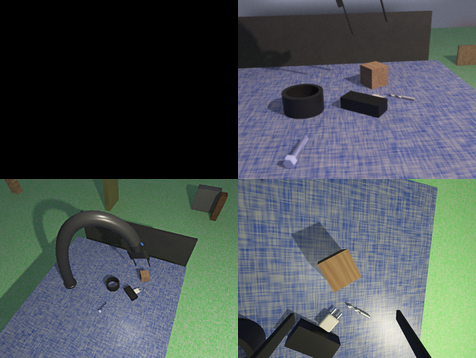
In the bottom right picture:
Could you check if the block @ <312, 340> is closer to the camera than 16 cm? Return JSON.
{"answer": false}

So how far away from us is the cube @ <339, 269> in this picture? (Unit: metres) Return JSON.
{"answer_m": 0.214}

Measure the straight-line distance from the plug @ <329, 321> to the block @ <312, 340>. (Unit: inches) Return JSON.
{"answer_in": 1.8}

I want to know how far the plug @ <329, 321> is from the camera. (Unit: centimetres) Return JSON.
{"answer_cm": 26.6}

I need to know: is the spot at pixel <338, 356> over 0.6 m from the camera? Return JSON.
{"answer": false}

